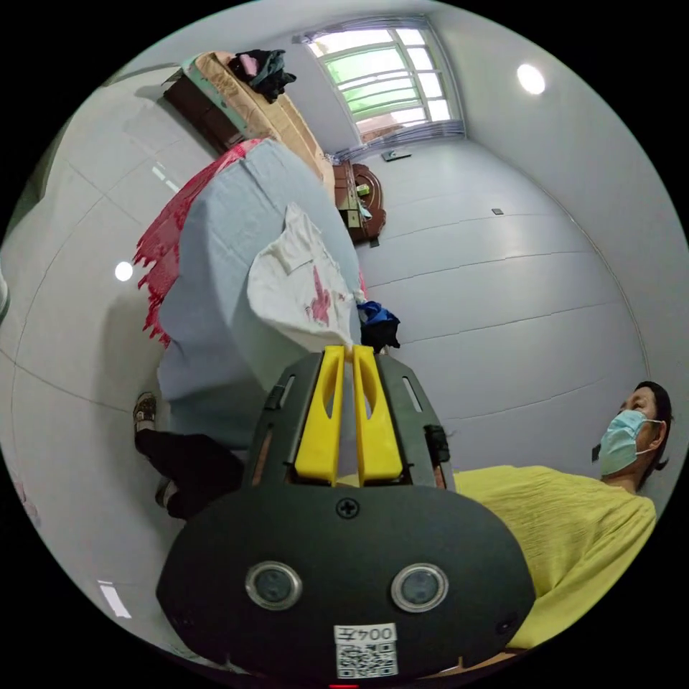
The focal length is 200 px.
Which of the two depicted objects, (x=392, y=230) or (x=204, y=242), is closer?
(x=204, y=242)

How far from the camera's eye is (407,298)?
146.8cm

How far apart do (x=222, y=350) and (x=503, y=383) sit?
1.385 meters

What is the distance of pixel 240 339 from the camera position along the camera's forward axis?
0.312 meters

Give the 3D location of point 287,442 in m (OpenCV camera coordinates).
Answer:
(-0.022, 0.034, 0.068)

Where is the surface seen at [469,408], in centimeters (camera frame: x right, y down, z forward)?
(72.8, 34.4, 106.3)

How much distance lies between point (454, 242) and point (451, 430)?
1.491 meters

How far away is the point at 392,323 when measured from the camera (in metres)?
1.158

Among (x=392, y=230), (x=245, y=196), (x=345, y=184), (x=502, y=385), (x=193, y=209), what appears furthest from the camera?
(x=345, y=184)

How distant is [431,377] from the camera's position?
121.7 cm

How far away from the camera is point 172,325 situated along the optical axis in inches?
12.09

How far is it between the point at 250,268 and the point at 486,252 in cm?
176.3

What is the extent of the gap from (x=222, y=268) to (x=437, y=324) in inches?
51.83

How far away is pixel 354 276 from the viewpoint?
46.88 inches

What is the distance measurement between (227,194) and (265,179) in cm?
21.7

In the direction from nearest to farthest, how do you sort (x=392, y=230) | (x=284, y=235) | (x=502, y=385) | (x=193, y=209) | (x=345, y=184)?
(x=193, y=209) → (x=284, y=235) → (x=502, y=385) → (x=392, y=230) → (x=345, y=184)

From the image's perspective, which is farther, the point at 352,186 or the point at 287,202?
the point at 352,186

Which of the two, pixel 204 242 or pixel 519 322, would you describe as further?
pixel 519 322

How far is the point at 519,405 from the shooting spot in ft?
3.058

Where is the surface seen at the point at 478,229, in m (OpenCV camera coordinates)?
(1.172, -1.096, 1.401)

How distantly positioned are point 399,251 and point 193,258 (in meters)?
1.721

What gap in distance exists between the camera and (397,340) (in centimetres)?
138.8

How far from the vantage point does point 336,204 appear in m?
1.855
